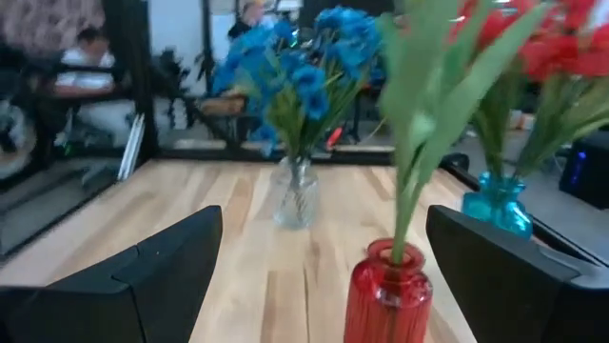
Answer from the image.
- I'm aiming for the blue vase: left or right from here?
= right
- How far past the fingertips, in the pointing direction, is the blue flower @ column 307, row 76, in cm?
= 26.5
- The blue flower @ column 307, row 76: how far above or below the gripper axis, as the wrist camera sees it, in cm?
= up by 3.0
- Quick one: lateral offset from the jaws to the blue flower @ column 307, row 76, in cm?
= left by 0.6
